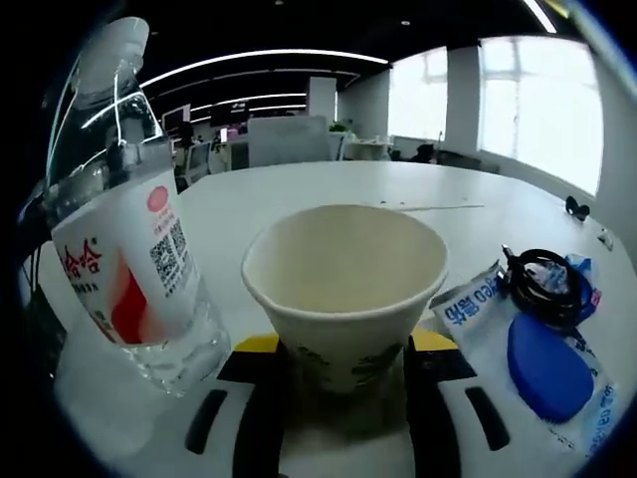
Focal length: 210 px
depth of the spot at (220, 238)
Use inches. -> 9.5 in.
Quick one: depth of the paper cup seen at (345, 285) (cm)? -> 11.1 cm.
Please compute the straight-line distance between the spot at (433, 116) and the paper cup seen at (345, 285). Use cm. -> 367.6 cm.
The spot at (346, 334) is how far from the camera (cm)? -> 5.5 cm.
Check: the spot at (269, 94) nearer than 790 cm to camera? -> Yep.
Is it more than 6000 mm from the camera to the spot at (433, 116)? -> Nope.
